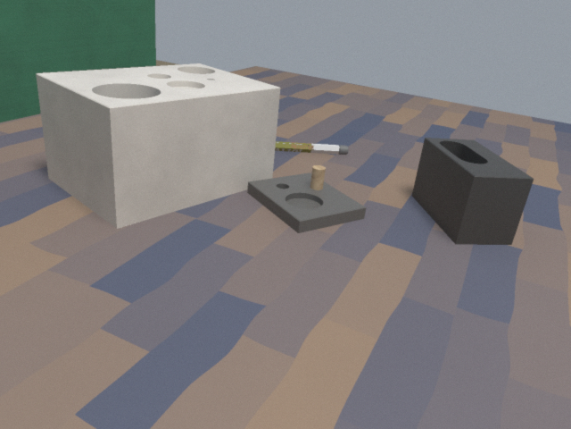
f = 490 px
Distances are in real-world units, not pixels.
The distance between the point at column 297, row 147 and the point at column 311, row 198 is 11.0 centimetres.
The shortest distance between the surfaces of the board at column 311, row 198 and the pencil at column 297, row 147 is 6.8 centimetres.
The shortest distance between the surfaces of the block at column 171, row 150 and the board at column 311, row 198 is 0.4 centimetres.
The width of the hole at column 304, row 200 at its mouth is 2.5 centimetres.
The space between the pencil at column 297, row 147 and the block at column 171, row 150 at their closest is 3.8 centimetres.
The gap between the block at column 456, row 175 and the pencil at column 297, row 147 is 9.0 centimetres.
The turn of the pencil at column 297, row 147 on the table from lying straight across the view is 6 degrees.
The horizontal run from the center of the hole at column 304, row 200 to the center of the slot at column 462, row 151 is 10.5 centimetres.
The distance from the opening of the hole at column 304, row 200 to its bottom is 0.4 centimetres.
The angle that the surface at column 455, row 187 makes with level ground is 90 degrees.
